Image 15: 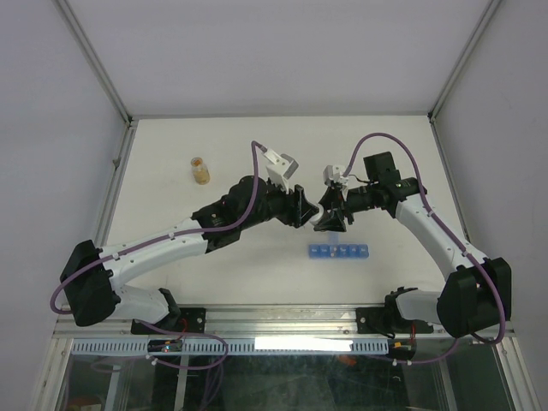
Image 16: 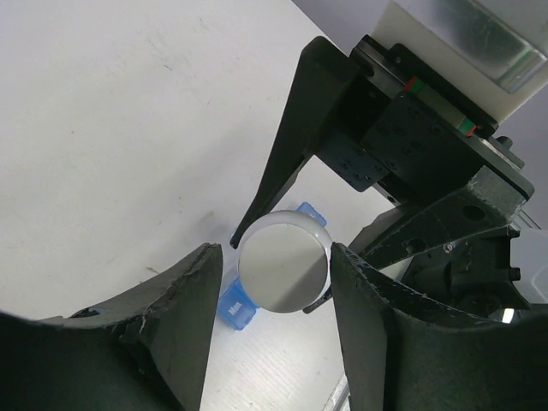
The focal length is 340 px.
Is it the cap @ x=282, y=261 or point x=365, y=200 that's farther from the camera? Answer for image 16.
Farther: point x=365, y=200
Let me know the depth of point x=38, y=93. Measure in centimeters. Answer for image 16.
Around 35.9 cm.
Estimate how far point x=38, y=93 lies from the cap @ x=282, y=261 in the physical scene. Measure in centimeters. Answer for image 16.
It's about 36.6 cm.
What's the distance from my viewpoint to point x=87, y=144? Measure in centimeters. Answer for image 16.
35.9 cm, roughly.
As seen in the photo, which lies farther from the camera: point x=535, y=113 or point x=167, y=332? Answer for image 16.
Point x=535, y=113 sits farther back.
